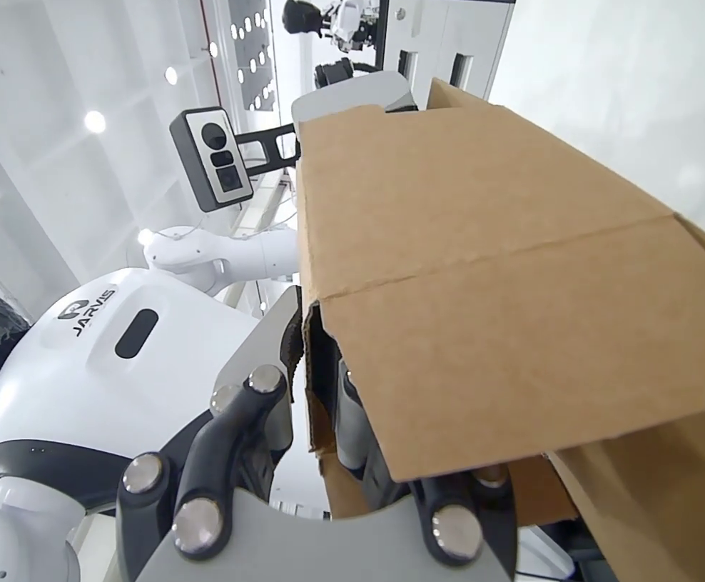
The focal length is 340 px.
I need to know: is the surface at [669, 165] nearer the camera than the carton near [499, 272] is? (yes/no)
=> No
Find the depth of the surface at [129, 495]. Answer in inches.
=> Maybe 2.5 inches.
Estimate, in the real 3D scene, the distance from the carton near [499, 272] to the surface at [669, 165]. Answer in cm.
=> Looks like 27.7 centimeters.
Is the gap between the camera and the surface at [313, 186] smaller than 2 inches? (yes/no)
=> No
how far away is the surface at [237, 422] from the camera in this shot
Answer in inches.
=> 2.9 inches, roughly.
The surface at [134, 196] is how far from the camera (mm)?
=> Looks like 4905 millimeters.
